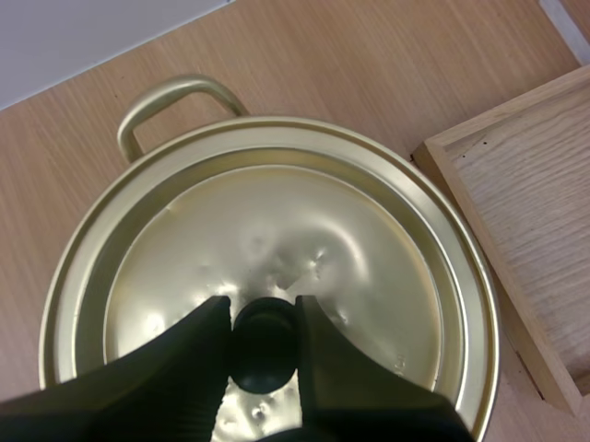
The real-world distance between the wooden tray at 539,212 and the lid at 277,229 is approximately 6.4 inches.
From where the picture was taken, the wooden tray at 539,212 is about 8.2 inches away.
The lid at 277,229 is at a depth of 5.7 inches.
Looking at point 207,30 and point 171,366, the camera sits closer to point 171,366.
